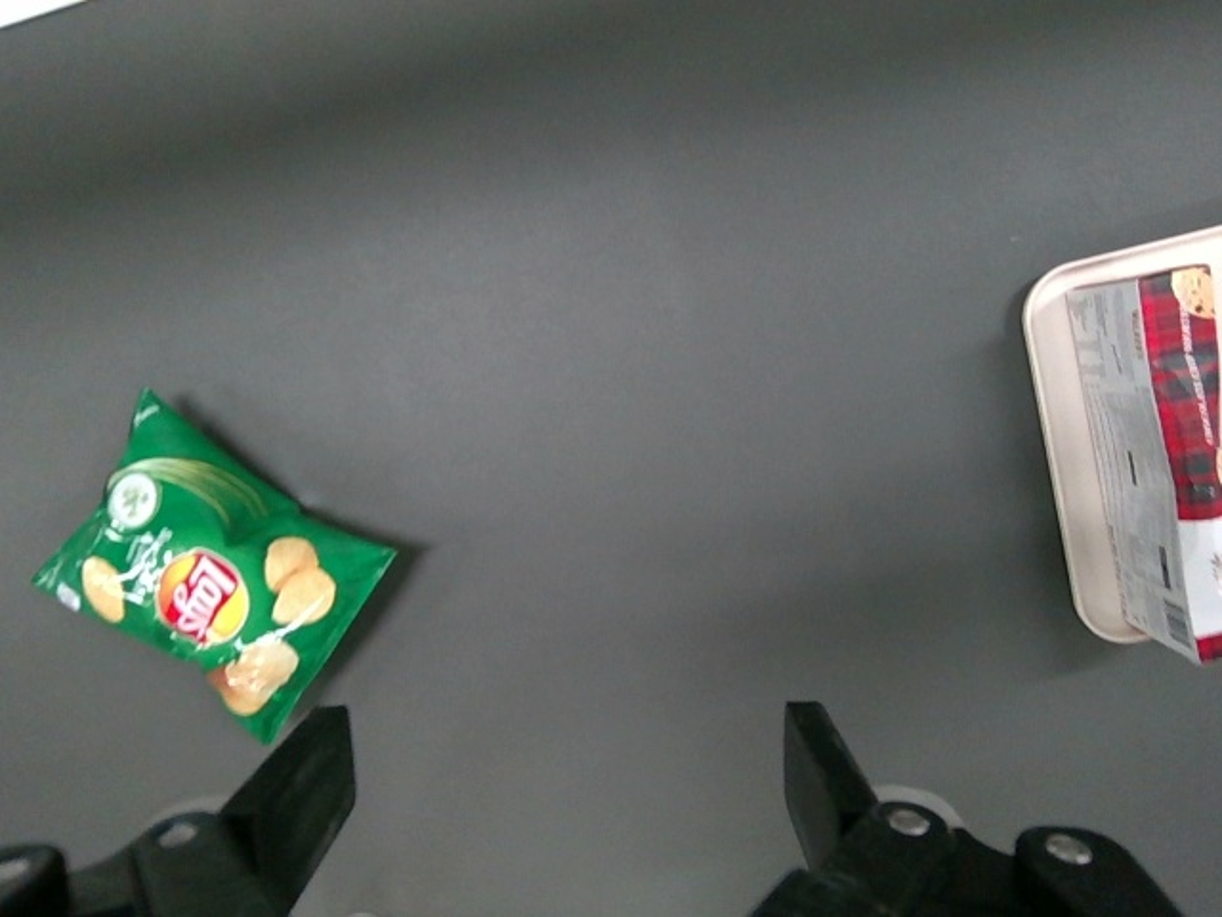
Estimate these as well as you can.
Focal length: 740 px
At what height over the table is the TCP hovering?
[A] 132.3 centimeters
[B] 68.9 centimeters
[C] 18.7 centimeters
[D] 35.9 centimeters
[D]
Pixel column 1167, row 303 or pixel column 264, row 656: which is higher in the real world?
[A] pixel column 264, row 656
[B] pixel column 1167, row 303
[B]
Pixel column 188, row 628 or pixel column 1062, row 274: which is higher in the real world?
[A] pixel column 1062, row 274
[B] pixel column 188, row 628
[B]
